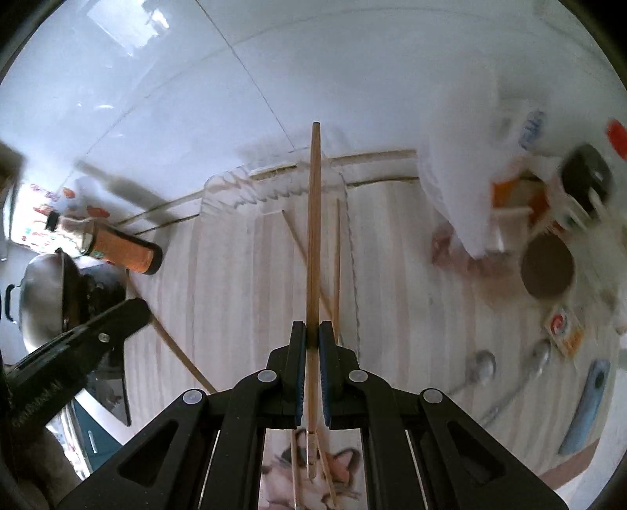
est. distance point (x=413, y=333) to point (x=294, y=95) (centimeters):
27
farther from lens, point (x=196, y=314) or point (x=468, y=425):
point (x=196, y=314)
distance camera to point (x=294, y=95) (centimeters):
18
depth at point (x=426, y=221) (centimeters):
27
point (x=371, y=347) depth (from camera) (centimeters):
26
